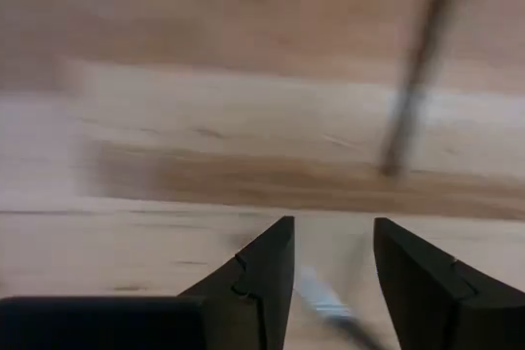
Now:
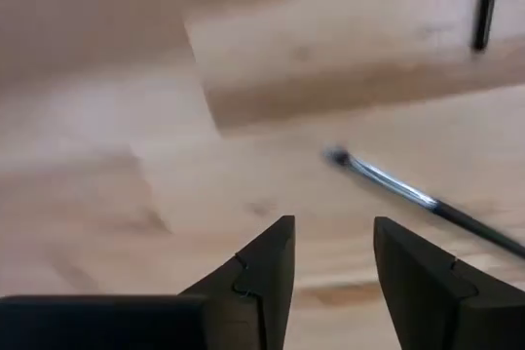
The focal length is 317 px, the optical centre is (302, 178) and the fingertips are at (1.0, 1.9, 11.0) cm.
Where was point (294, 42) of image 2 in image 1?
[201, 120]
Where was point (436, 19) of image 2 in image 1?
[349, 134]
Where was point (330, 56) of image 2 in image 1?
[239, 143]
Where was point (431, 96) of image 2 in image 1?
[336, 207]
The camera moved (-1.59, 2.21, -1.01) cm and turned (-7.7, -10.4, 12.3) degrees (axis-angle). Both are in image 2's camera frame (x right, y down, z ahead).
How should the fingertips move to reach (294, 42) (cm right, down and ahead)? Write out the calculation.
Same point in image 1: (201, 120)
Lens distortion: small
Corrected for the turn = (201, 120) rotated by (7.7, 10.4, -12.3) degrees = (245, 95)
Disparity in y = 95 - 42 = 53 px
Pixels from centre = 95 - 178 = -83 px
Depth = (focal length × move down - pixels from centre × move ahead) / disparity = (317 × 2.21 - (-83) × (-1.01)) / 53 = (700.57 - 83.83) / 53 = 616.74 / 53 = 11.6 cm
Right of the camera = (x - centre x) × depth / focal length = (294 - 302) × 11.6 / 317 = -0.3 cm
Down from the camera = (y - centre y) × depth / focal length = (42 - 178) × 11.6 / 317 = -5.0 cm
From the fingertips = (right, down, depth) - fingertips = (-0.3, -5.0, 11.6) - (1.0, 1.9, 11.0) = (-1.3, -6.9, 0.6) cm
Is that point where the fingertips would close? no
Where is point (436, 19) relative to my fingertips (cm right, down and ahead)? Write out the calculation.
Same point in image 1: (349, 134)
Lens distortion: small
Corrected for the turn = (349, 134) rotated by (7.7, 10.4, -12.3) degrees = (396, 71)
Disparity in y = 71 - 19 = 52 px
Pixels from centre = 71 - 178 = -107 px
Depth = (focal length × move down - pixels from centre × move ahead) / disparity = (317 × 2.21 - (-107) × (-1.01)) / 52 = (700.57 - 108.07) / 52 = 592.5 / 52 = 11.4 cm
Right of the camera = (x - centre x) × depth / focal length = (436 - 302) × 11.4 / 317 = 4.8 cm
Down from the camera = (y - centre y) × depth / focal length = (19 - 178) × 11.4 / 317 = -5.7 cm
From the fingertips = (right, down, depth) - fingertips = (4.8, -5.7, 11.4) - (1.0, 1.9, 11.0) = (3.8, -7.6, 0.4) cm
Is that point where the fingertips would close? no
